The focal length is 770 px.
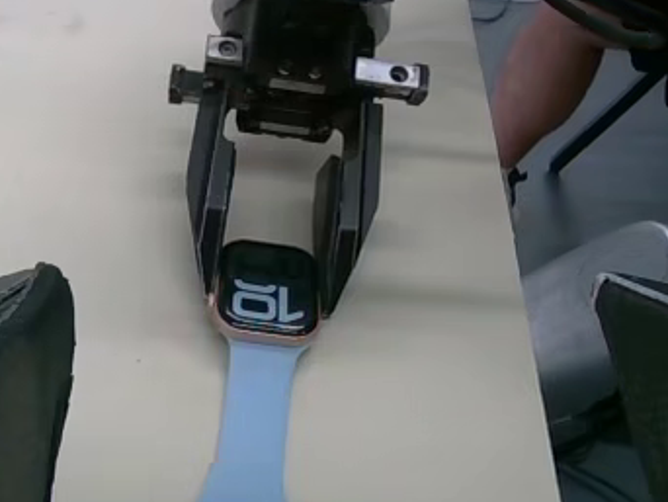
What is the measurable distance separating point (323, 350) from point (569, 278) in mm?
301

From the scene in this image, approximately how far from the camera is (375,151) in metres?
0.277

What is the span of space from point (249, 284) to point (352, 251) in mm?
38

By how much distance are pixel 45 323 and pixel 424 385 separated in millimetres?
182

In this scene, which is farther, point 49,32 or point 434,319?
point 49,32

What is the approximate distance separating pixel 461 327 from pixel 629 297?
17.5 centimetres

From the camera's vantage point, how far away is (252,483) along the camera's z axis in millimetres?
219

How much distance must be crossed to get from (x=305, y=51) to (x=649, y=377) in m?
0.195

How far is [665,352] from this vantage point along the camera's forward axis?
0.090 m

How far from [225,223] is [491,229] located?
10.7 cm

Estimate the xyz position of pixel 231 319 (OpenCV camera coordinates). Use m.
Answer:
(-0.035, 0.023, 0.255)

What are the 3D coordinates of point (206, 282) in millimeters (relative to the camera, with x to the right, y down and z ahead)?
(-44, 11, 262)

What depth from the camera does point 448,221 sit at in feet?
1.014

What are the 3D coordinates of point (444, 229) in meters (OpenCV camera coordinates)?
(0.042, -0.009, 0.305)

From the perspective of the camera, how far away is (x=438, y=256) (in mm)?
293

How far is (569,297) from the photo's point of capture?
50.6 cm

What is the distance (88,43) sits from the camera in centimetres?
38.3

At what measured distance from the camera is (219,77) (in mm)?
278

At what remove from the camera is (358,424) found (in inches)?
9.37

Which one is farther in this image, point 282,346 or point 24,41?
point 24,41
